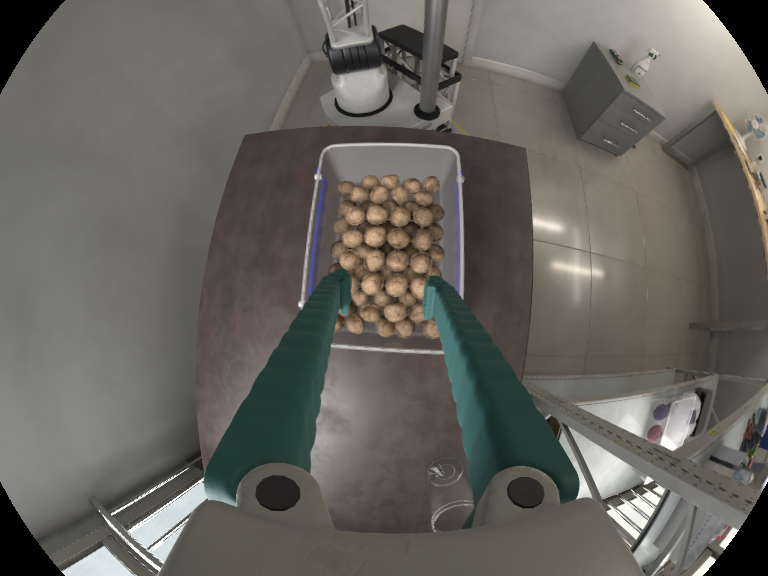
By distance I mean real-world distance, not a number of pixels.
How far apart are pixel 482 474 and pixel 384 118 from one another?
2.961ft

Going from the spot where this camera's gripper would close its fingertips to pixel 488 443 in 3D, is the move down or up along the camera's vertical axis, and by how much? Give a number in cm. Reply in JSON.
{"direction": "down", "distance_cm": 4.3}

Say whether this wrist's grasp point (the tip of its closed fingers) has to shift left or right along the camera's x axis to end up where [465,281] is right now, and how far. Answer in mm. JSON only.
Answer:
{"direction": "right", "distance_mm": 148}

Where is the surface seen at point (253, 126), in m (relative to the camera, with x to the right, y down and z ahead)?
(-0.730, -0.904, 1.126)

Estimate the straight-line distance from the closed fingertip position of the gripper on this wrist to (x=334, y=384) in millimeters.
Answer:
259

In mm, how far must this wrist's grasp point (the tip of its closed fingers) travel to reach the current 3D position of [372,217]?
187

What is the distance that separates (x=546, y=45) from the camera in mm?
951

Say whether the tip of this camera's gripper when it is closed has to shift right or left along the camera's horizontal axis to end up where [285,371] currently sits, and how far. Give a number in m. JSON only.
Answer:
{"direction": "left", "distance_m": 0.042}

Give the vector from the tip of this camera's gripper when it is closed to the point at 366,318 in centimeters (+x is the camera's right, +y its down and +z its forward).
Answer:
(-3.4, 4.6, 13.8)

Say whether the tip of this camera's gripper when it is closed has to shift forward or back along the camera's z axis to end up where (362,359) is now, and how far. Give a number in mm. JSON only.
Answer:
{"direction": "forward", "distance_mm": 163}

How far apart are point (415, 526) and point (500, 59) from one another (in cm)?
248.4

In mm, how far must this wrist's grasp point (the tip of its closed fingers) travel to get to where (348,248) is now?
186

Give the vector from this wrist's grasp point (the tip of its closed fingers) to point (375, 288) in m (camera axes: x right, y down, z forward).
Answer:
(-0.018, -0.005, 0.123)

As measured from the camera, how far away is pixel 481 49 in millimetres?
1187

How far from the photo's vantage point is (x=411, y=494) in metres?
0.427

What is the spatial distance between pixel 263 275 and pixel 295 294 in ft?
0.281

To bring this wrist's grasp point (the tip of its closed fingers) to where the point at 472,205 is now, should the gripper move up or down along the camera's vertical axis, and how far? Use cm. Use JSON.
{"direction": "up", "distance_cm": 17.2}

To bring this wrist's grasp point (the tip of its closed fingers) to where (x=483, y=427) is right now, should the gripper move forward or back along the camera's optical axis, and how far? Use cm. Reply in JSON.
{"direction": "back", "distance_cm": 22.7}

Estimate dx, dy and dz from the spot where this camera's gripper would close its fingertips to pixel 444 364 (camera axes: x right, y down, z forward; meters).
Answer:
(0.107, 0.135, 0.152)

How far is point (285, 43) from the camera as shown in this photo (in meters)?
1.077
